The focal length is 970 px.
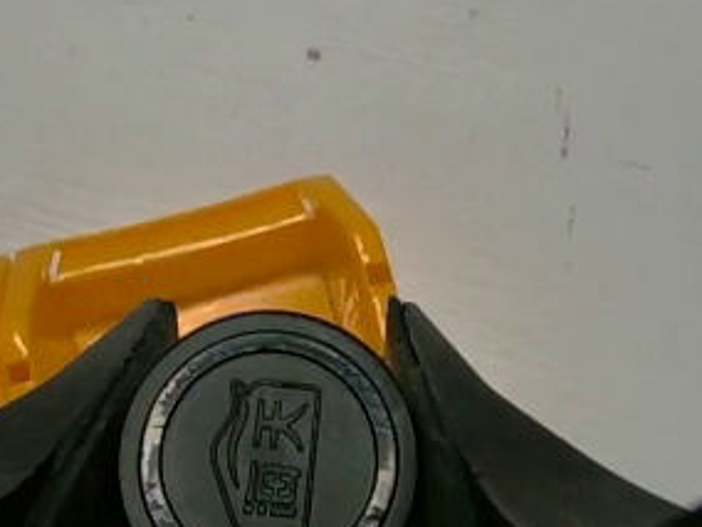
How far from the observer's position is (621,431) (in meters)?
0.37

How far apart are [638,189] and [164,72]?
0.20m

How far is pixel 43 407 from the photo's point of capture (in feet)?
0.32

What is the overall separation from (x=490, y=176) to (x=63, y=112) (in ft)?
0.58

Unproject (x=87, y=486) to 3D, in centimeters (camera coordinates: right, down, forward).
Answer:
(-2.4, 2.0, 8.9)

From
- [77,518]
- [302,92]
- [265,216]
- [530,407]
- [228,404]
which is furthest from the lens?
[302,92]

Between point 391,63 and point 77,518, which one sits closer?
point 77,518

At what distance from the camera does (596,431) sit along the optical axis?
37.1 cm

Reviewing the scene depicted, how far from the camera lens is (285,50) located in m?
0.41

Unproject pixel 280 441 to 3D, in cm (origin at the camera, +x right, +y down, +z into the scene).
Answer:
(-0.8, 1.9, 10.5)

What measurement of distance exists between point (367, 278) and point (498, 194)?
4.45 inches

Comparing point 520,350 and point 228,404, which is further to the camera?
point 520,350

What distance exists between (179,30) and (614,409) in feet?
0.77

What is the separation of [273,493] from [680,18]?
38.3cm

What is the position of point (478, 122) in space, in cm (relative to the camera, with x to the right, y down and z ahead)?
(5.3, -5.9, 40.6)

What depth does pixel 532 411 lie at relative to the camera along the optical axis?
0.37 metres

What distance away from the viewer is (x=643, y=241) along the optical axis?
15.54 inches

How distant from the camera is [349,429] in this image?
0.11 metres

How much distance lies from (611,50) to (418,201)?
0.11 metres

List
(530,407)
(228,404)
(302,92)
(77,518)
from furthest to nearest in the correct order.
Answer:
(302,92), (530,407), (228,404), (77,518)

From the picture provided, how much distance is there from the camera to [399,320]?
0.13 meters

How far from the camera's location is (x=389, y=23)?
0.42 metres
